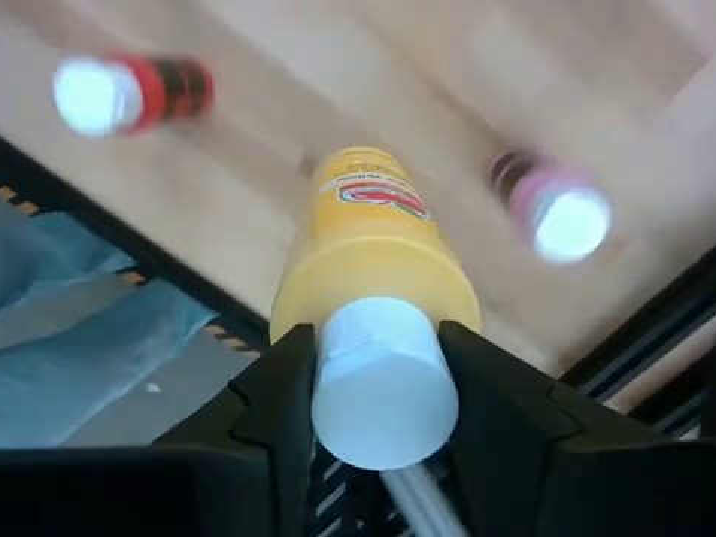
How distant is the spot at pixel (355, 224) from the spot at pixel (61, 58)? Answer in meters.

around 0.257 meters

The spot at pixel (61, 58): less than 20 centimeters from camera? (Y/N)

N

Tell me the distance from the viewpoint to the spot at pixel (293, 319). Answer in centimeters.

around 10.9 centimeters

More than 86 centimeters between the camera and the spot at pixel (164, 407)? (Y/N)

Y

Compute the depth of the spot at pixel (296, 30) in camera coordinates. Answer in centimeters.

around 25.9 centimeters

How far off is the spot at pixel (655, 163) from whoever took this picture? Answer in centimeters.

around 27.2 centimeters

